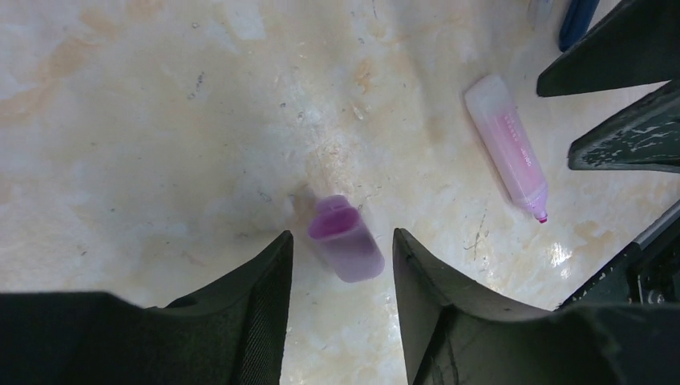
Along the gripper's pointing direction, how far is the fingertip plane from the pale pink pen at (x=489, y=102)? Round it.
8cm
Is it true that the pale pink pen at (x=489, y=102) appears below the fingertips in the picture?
No
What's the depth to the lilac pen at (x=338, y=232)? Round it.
15cm
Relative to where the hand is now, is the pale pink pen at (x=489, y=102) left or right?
Right
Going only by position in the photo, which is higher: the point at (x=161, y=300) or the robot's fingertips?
The robot's fingertips
